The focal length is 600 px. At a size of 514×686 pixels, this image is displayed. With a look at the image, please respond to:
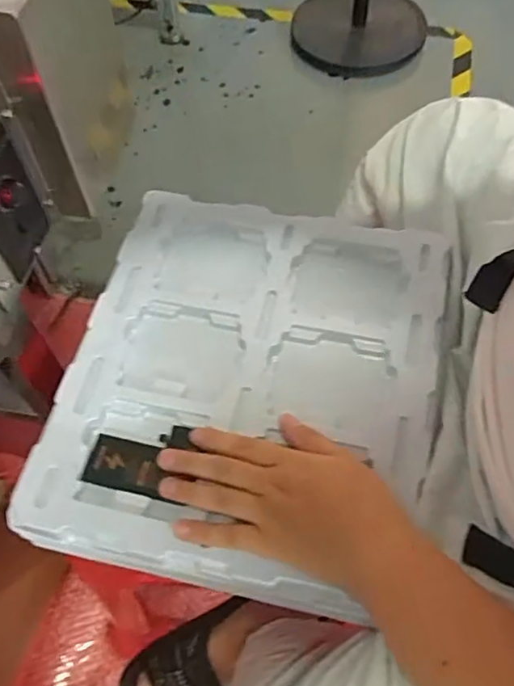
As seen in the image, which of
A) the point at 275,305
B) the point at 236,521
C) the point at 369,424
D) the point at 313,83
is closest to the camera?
the point at 236,521

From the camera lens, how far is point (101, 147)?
1406 mm

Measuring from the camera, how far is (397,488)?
413 mm

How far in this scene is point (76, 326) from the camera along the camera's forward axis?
110.9 centimetres

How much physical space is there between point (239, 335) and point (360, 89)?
1.201m

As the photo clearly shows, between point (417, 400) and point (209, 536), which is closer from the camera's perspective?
point (209, 536)

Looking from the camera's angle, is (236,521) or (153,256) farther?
(153,256)

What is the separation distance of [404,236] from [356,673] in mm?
349

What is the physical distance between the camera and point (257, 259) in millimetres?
536

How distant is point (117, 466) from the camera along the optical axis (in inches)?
17.20

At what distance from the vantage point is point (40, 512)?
0.411m

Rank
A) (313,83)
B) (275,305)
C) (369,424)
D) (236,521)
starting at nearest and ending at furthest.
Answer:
(236,521) → (369,424) → (275,305) → (313,83)

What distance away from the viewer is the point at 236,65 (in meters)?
1.484

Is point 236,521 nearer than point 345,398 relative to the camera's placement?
Yes

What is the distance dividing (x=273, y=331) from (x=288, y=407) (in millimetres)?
66

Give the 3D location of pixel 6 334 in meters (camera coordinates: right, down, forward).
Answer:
(-0.217, -0.006, 0.524)

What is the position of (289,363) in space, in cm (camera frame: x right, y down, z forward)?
(2.7, 1.7, 49.5)

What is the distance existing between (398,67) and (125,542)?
1402 millimetres

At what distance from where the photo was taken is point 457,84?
4.948 ft

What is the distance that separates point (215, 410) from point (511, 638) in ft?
0.799

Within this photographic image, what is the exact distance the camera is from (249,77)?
1.491 metres

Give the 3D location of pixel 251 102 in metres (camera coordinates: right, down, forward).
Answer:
(-0.013, -0.579, 1.487)

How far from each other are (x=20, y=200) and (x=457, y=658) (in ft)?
1.242
